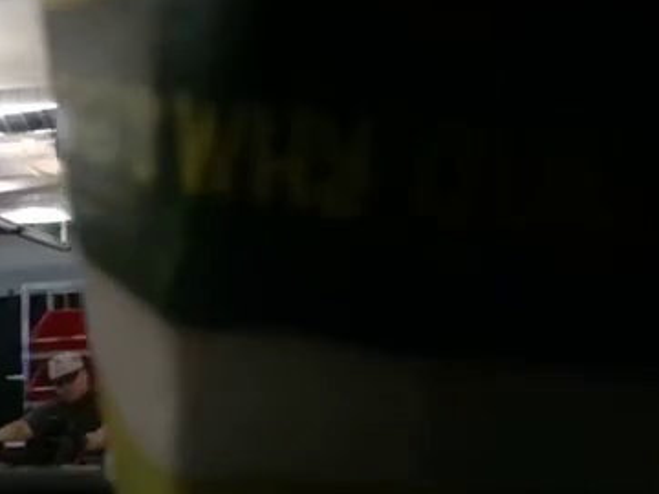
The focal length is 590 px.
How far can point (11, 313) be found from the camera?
4.196m

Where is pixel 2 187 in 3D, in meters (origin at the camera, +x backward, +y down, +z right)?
(-4.438, -0.461, -2.536)

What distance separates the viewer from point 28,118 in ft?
12.456

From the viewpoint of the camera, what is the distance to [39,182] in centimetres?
453.7

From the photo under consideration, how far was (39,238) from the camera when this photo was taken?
472.2 cm

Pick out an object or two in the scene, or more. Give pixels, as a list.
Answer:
- bag (475, 253)

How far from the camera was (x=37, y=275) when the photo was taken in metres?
4.463

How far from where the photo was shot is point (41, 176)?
451.8 cm

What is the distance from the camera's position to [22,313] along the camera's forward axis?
4.168 metres

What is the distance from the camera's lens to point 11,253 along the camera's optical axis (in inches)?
180.69
